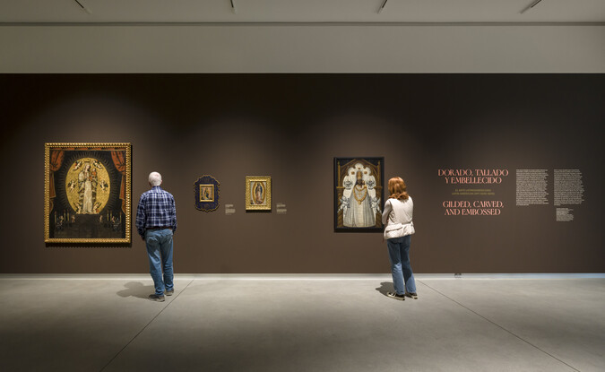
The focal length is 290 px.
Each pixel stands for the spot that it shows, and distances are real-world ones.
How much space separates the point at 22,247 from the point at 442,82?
27.3 feet

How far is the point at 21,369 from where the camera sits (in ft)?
8.39

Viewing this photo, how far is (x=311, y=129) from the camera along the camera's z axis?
5.46 meters

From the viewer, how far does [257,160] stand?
17.8 ft

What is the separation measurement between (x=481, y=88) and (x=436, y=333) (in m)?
4.57

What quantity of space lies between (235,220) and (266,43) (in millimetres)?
3385

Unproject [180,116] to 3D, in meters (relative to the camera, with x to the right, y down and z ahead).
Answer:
(-2.28, -1.29, 5.42)

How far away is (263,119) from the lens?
5445 mm

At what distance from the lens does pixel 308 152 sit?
17.9ft

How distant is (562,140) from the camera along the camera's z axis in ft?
17.9

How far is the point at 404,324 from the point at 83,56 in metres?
6.95

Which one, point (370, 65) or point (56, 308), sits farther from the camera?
point (370, 65)

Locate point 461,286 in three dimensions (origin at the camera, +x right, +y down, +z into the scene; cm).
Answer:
(270, 171, 494)

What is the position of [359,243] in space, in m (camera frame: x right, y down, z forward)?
(1.07, 1.07, 5.39)

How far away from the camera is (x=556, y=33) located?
5484 mm

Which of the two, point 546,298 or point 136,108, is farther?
point 136,108

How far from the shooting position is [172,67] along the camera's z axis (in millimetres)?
5441

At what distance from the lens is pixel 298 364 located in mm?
2635

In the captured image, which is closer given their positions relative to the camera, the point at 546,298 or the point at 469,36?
the point at 546,298

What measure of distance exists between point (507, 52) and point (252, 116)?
4.97 m

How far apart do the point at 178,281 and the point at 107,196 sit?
204cm
